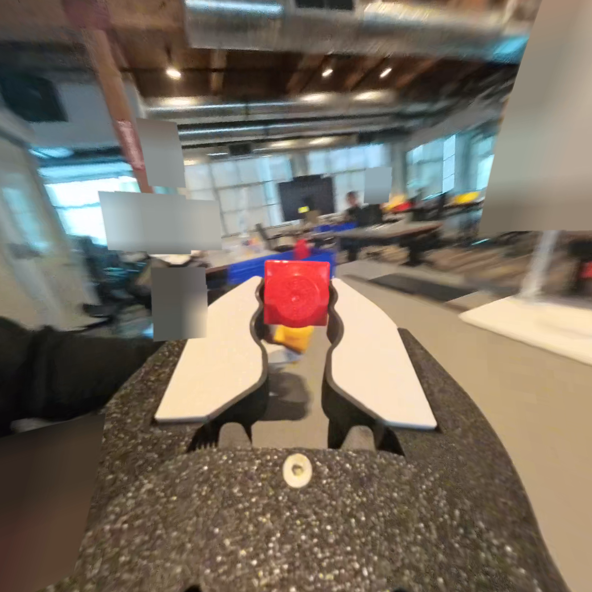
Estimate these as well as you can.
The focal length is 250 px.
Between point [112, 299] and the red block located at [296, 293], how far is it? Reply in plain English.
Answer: Straight-line distance, the red block located at [296, 293] to point [112, 299]: 0.84 m.
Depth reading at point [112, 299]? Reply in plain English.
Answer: Point [112, 299] is at a depth of 0.75 m.
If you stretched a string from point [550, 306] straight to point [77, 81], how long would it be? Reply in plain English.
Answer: The direct distance between point [550, 306] and point [77, 81] works out to 5.06 m.
